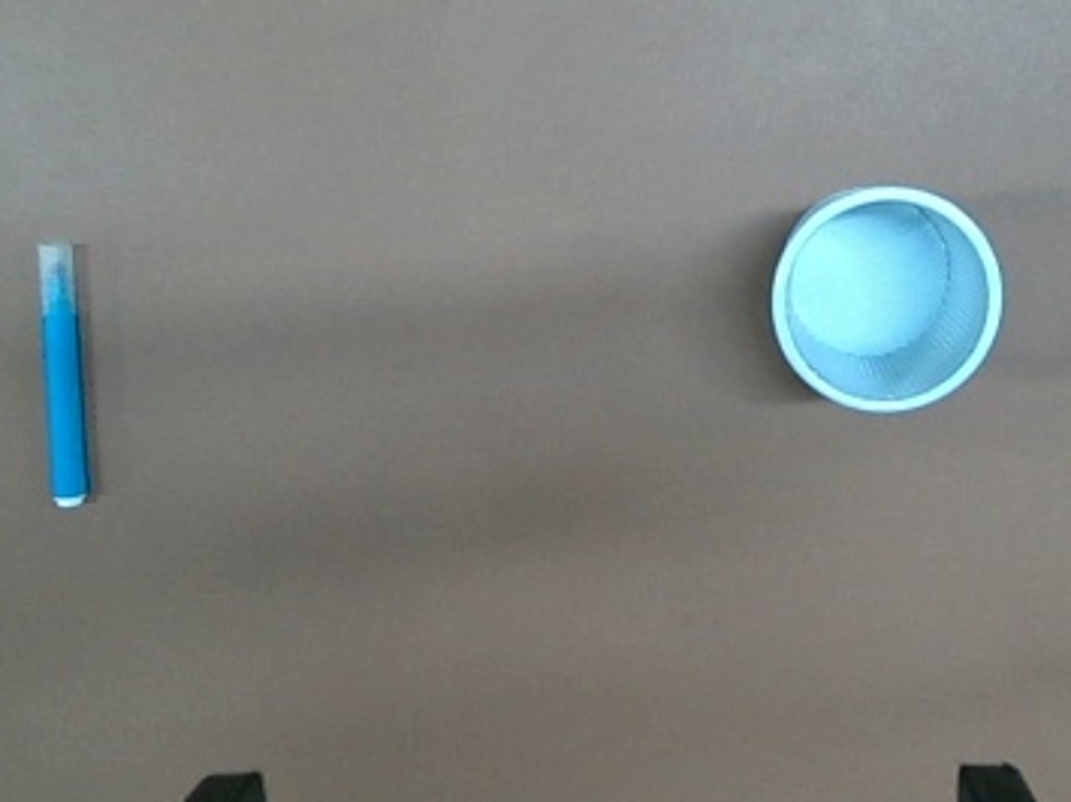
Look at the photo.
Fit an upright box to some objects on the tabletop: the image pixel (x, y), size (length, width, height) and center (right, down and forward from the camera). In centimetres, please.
- light blue cup: [888, 299]; [8.7, 8.6, 8.1]; [15.0, -4.8, 49.8] cm

